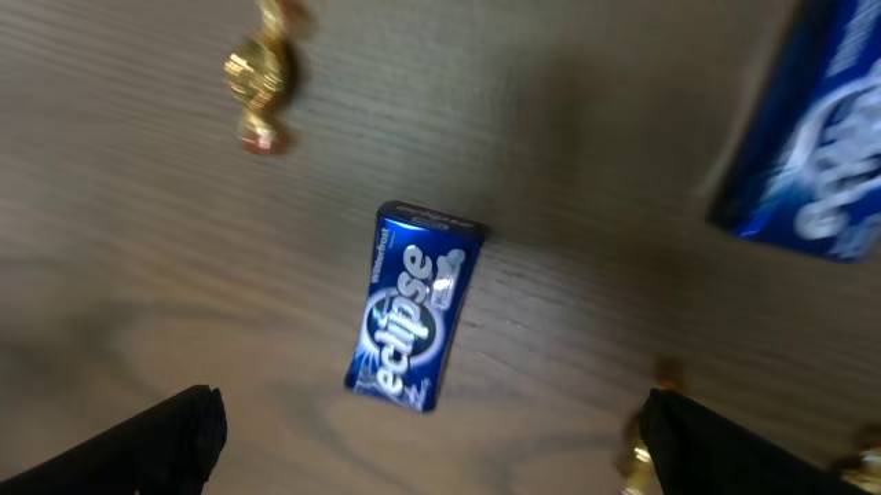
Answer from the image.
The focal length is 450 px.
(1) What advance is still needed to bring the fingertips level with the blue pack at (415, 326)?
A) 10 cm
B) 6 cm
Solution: B
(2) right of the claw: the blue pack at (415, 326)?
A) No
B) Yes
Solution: A
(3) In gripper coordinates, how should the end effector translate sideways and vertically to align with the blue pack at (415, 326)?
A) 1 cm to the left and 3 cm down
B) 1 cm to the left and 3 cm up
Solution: A
